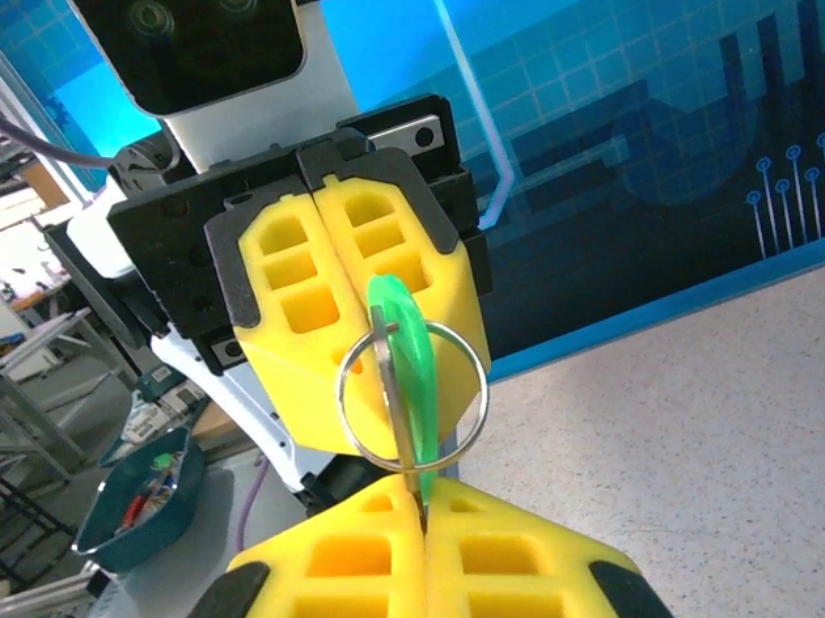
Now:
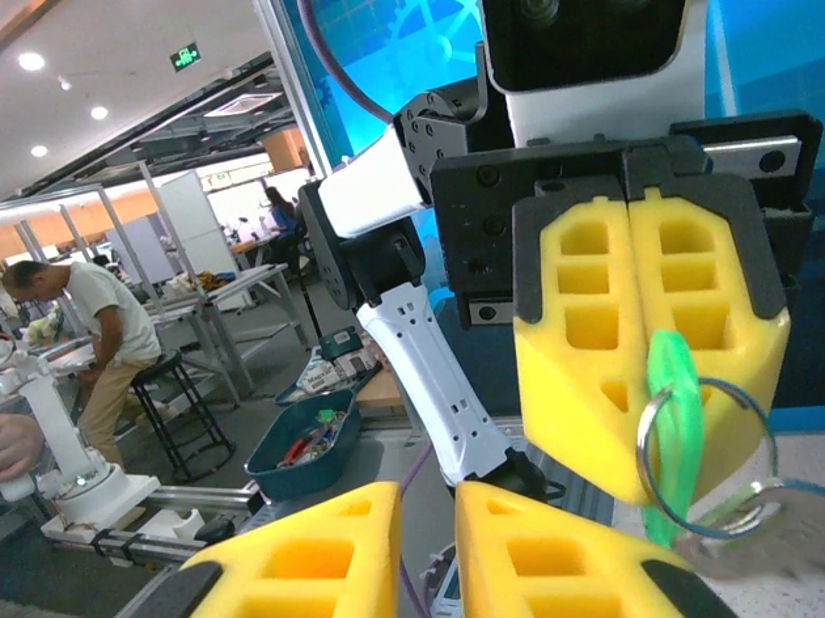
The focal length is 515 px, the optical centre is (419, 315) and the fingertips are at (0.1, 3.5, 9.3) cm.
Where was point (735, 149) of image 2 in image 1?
[392, 133]
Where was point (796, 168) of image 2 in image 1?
[444, 138]
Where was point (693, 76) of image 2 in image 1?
[335, 72]
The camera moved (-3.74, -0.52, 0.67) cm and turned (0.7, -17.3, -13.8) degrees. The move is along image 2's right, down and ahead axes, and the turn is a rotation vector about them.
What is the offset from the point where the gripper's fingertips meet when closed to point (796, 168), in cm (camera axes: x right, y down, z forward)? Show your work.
In image 1: (444, 138)
Lens distortion: small
Corrected for the turn = (444, 138) rotated by (-0.7, 17.3, 13.8) degrees = (651, 163)
Disparity in x = 651 − 796 = -145 px
Pixels from centre = 651 − 419 = 232 px
Depth = (focal length × move right − pixels from centre × move ahead) ÷ disparity = (515 × (-3.74) − 232 × 0.67) ÷ (-145) = (-1926.1 − 155.44) ÷ (-145) = -2081.54 ÷ (-145) = 14.4 cm
Right of the camera ≈ 10.7 cm
Down from the camera ≈ -4.2 cm
Offset = (right, down, depth) − fingertips = (10.7, -4.2, 14.4) − (0.1, 3.5, 9.3) = (10.6, -7.7, 5.1) cm
Between the fingers? no
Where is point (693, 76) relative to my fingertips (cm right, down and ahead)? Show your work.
In image 1: (335, 72)
Lens distortion: small
Corrected for the turn = (335, 72) rotated by (-0.7, 17.3, 13.8) degrees = (551, 82)
Disparity in x = 551 − 693 = -142 px
Pixels from centre = 551 − 419 = 132 px
Depth = (focal length × move right − pixels from centre × move ahead) ÷ disparity = (515 × (-3.74) − 132 × 0.67) ÷ (-142) = (-1926.1 − 88.44) ÷ (-142) = -2014.54 ÷ (-142) = 14.2 cm
Right of the camera ≈ 7.7 cm
Down from the camera ≈ -6.7 cm
Offset = (right, down, depth) − fingertips = (7.7, -6.7, 14.2) − (0.1, 3.5, 9.3) = (7.6, -10.2, 4.9) cm
Between the fingers? no
